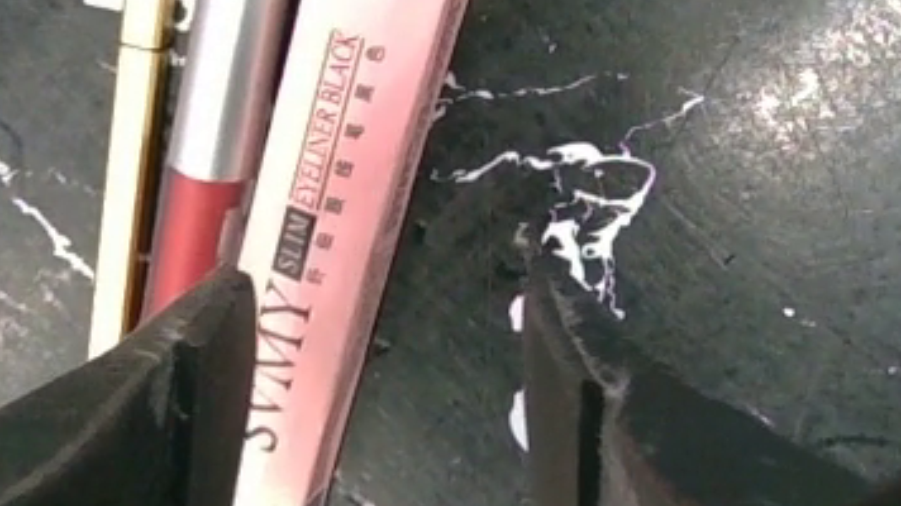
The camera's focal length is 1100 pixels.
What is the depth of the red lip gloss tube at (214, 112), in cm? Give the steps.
Real size ≈ 1.3 cm
Edge pixels: (175, 105), (265, 123)
Apparent size = sqrt((265 - 175)^2 + (123 - 105)^2) = 92 px
Distance from the camera = focal length * real size / apparent size = 1100 * 1.3 / 92 = 15.5 cm
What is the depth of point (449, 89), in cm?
16.8
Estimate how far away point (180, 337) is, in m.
0.11
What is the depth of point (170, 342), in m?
0.11
